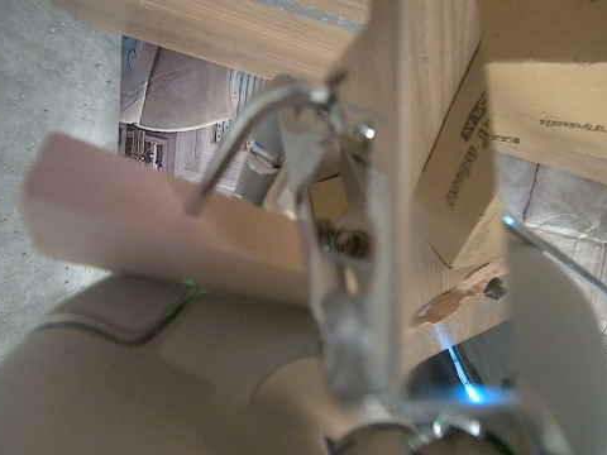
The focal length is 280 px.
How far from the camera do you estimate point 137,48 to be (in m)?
0.559

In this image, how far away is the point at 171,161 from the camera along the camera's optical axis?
599mm

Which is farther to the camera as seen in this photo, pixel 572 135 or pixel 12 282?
pixel 12 282

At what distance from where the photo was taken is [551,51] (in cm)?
12.2

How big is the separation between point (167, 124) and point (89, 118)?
19.0 cm

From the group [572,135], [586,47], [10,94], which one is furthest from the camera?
[10,94]

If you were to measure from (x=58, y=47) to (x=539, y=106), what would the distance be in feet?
2.351

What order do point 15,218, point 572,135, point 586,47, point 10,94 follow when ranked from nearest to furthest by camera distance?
1. point 586,47
2. point 572,135
3. point 10,94
4. point 15,218

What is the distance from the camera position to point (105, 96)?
645 mm

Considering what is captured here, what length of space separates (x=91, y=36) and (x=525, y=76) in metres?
0.739

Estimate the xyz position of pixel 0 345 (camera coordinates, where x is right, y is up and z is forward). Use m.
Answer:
(-0.588, -0.213, 0.560)

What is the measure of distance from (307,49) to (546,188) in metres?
0.496

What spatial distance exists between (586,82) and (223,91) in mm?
558

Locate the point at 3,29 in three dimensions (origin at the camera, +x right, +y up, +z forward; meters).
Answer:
(-0.449, 0.273, 0.446)

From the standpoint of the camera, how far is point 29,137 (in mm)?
518

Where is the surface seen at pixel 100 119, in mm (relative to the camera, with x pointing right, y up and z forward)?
(-449, 221, 646)

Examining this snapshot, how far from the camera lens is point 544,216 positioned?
0.514 m

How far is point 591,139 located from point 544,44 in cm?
10.4

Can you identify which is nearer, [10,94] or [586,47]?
[586,47]

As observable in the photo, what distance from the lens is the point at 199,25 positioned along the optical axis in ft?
1.301

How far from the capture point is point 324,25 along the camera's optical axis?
29.6 centimetres

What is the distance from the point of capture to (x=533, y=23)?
0.127 metres

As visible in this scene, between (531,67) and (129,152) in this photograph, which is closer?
(531,67)
